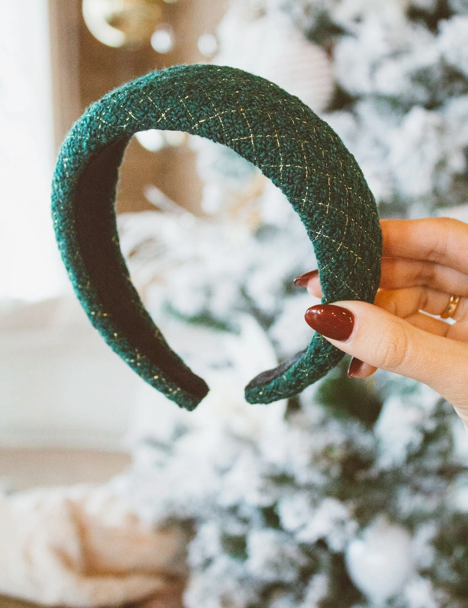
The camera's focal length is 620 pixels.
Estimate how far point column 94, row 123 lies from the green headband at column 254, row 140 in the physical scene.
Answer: 72 millimeters
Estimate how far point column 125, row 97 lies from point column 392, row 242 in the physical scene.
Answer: 170 millimeters
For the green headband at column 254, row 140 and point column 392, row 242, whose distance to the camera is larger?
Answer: point column 392, row 242
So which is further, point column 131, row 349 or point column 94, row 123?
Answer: point column 131, row 349
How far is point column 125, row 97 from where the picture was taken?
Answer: 258 millimeters
